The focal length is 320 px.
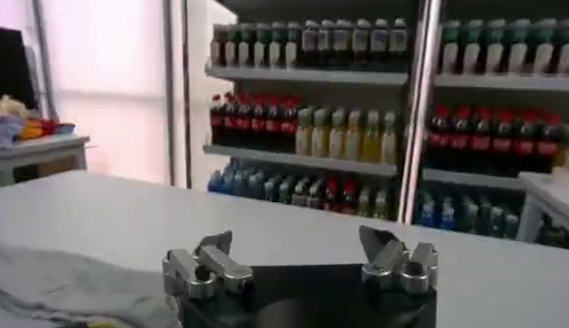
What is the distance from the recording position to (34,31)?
2.597 m

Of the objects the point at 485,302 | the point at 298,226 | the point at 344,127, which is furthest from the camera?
the point at 344,127

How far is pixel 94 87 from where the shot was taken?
253.8 centimetres

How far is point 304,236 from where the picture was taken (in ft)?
1.726

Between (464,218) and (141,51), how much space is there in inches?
89.15

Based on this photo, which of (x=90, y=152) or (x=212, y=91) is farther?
(x=90, y=152)

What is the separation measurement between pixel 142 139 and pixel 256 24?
1475mm

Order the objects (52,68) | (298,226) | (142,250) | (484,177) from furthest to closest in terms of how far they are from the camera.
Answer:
(52,68)
(484,177)
(298,226)
(142,250)

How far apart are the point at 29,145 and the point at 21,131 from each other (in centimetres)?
16.4

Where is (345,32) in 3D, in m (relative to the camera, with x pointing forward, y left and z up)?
(1.302, -0.246, 0.528)

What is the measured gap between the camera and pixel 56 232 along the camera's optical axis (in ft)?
1.680

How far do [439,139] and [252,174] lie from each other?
33.27 inches

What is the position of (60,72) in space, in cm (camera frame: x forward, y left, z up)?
(262.5, 180.7, 73.5)

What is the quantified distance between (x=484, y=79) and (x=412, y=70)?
28.1 centimetres

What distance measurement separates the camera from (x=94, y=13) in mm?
2383

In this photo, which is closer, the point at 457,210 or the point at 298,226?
the point at 298,226

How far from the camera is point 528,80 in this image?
1.090 meters

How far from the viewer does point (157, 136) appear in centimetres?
241.8

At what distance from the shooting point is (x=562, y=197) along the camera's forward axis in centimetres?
78.3

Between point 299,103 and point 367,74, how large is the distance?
12.72 inches

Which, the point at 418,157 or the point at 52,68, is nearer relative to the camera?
the point at 418,157

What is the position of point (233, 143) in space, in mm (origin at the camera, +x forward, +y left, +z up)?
(1517, 238, 93)

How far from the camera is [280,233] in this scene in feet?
1.757
